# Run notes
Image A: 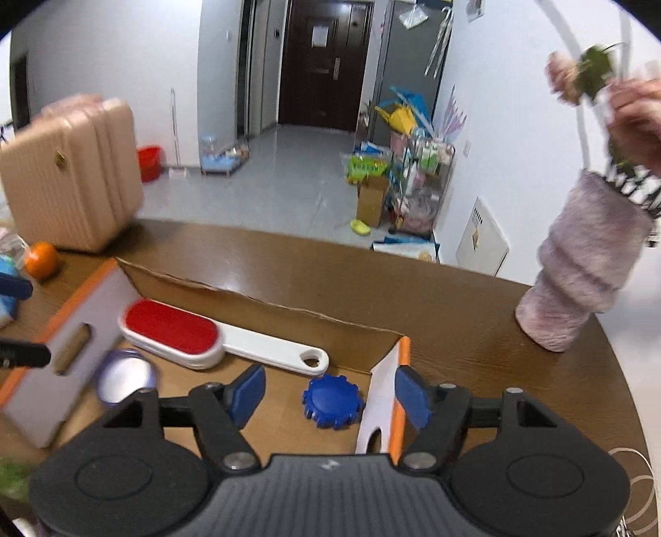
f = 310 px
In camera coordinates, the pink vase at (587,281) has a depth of 264 mm.
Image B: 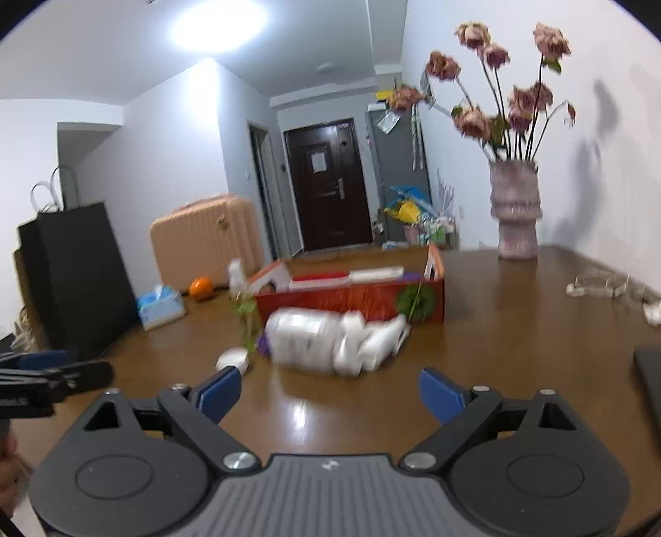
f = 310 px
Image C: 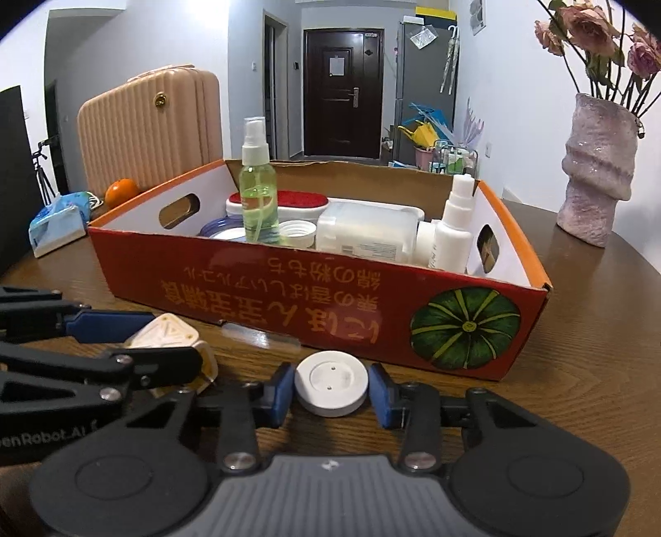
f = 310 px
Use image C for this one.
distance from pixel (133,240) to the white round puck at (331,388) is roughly 158 mm
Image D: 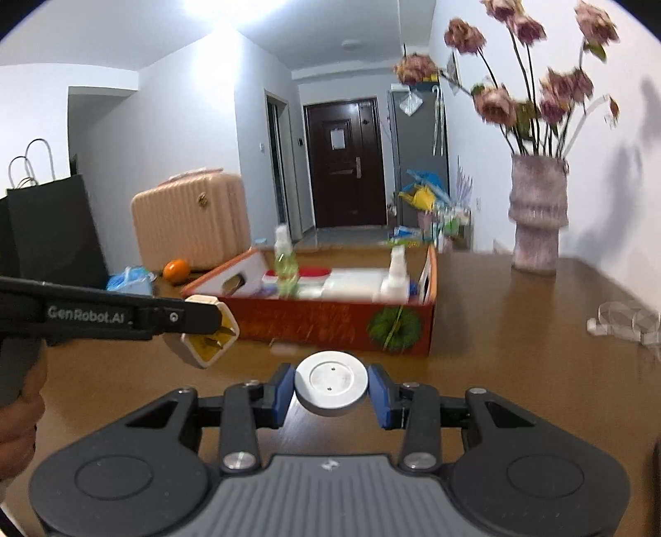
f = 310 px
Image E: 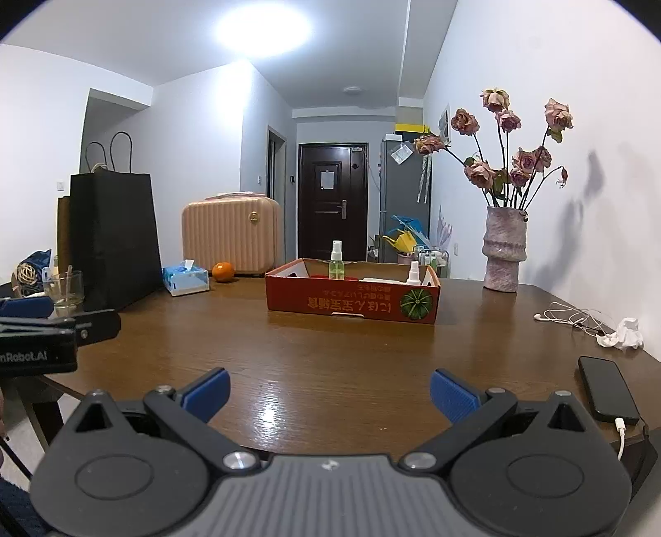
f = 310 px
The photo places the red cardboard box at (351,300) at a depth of 543 mm.
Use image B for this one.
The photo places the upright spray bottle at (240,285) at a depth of 398 mm.
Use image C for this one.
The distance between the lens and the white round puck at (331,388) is 152 mm.
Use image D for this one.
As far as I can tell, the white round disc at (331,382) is 138 mm from the camera.
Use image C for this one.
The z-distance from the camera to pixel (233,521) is 39 mm.
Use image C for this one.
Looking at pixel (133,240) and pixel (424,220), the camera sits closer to pixel (133,240).
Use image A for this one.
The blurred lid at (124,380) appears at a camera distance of 249 mm.
